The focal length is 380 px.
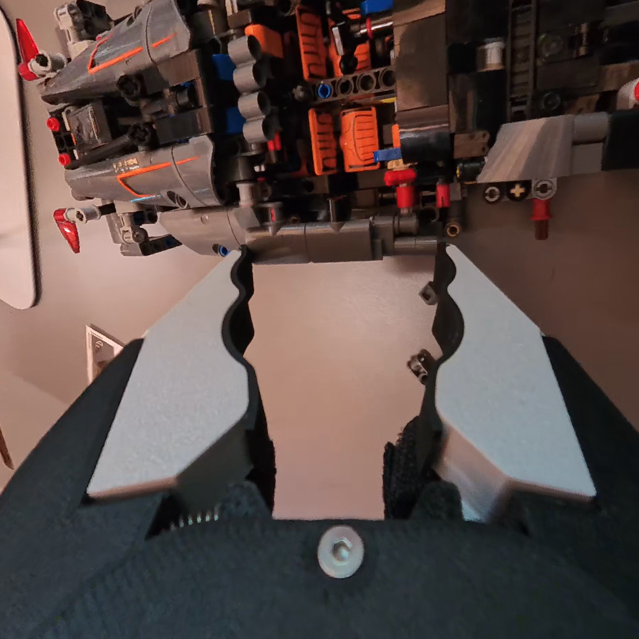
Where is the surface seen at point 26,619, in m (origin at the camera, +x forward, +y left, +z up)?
(0.053, 0.035, -0.036)

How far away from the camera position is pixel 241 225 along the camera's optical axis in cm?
14.8

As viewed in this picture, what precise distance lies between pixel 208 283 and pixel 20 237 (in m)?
0.275

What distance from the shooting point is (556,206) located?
14.1 centimetres

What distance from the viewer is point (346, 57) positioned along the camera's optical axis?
12.4cm

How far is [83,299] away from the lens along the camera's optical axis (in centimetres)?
30.2

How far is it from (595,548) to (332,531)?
3.7 cm

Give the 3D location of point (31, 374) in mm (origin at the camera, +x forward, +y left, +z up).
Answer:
(382, 266, -47)

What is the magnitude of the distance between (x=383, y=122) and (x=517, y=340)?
0.095 metres

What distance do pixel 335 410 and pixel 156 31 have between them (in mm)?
197

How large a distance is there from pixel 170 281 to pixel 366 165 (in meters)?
0.165

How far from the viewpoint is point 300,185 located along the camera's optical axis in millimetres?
146

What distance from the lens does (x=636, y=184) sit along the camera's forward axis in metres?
0.127

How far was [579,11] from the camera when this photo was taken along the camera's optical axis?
0.305 feet

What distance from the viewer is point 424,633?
4.5 centimetres

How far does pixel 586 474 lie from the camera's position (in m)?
0.062

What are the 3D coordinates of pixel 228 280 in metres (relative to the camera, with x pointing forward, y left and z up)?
(0.111, 0.026, 0.012)
